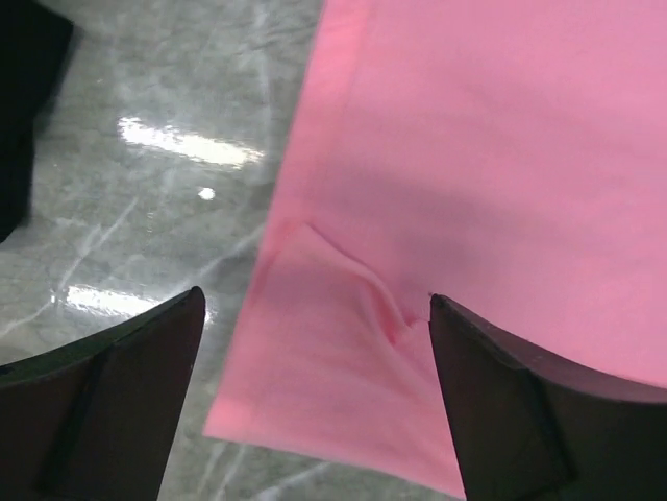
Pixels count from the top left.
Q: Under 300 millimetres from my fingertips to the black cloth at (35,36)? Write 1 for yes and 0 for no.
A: 1
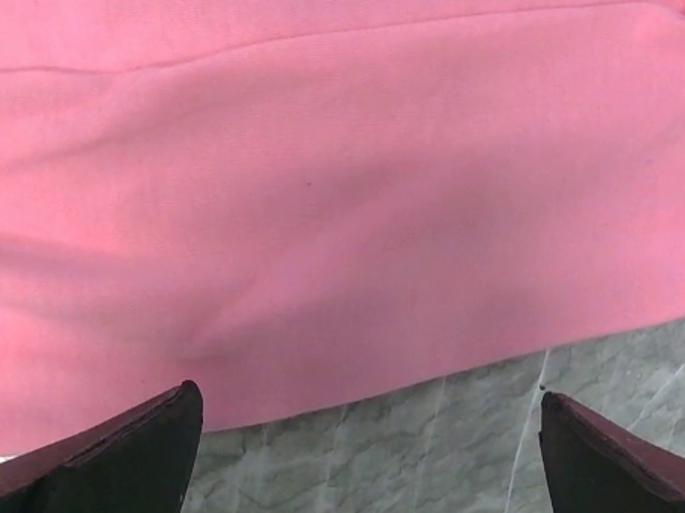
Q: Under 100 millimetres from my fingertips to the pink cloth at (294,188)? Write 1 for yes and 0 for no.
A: 1
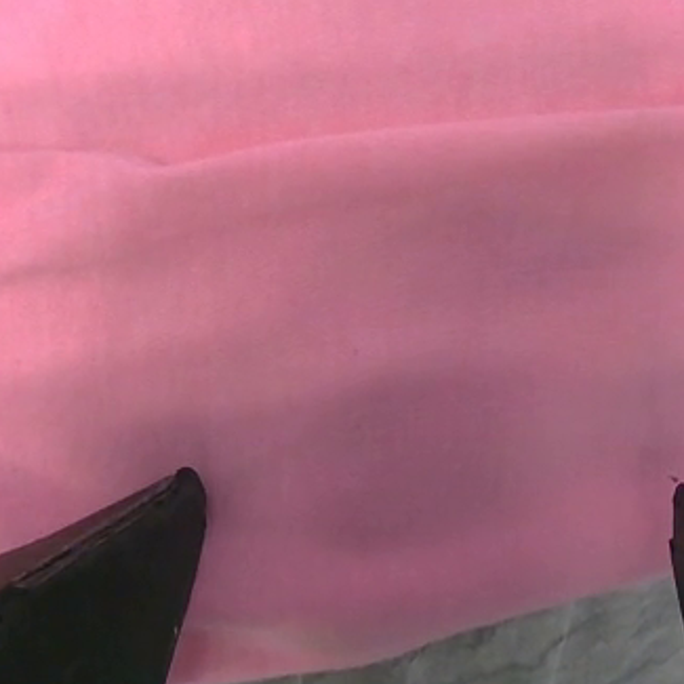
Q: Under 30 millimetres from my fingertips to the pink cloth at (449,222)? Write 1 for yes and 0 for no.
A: 0
